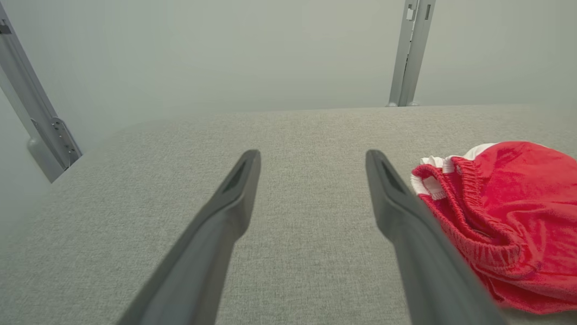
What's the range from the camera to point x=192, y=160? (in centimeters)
I'd estimate 34.7 cm.
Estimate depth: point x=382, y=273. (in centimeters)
21.1 cm or so.
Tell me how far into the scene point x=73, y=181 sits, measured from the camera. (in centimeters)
Maybe 34.7 cm.
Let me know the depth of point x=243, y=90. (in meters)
Its depth is about 0.728 m.
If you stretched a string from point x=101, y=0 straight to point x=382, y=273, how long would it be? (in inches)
Around 30.9 in.
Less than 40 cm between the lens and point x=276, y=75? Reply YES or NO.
NO
